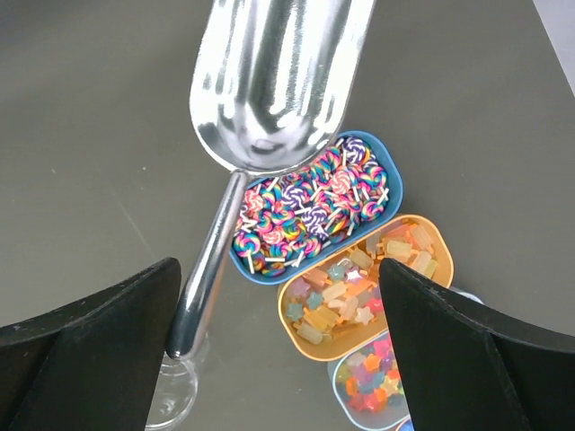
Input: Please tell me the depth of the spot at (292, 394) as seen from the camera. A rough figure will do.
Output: The camera's distance to the spot at (292, 394) comes out to 16 inches.
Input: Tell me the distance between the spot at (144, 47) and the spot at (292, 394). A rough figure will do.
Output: Going straight from the spot at (144, 47) to the spot at (292, 394) covers 16 inches.
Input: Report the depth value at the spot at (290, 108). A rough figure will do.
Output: From the lens, the spot at (290, 108) is about 5 inches away.
